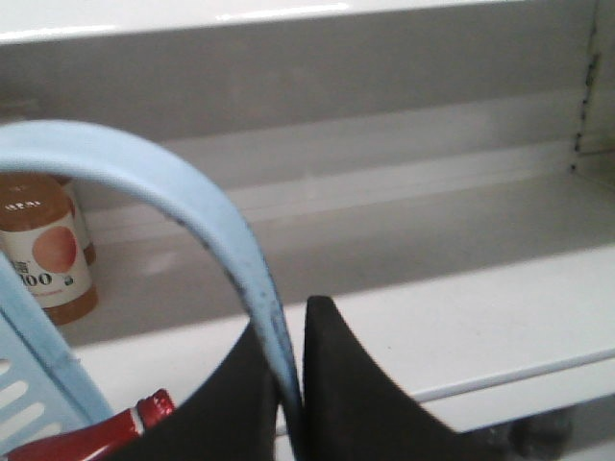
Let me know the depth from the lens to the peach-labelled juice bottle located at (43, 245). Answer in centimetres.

42

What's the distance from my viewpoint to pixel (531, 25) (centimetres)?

62

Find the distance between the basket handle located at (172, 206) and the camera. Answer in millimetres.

81

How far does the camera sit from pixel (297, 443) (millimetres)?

92

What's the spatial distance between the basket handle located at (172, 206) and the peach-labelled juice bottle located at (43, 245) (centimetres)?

39

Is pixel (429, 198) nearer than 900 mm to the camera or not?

yes

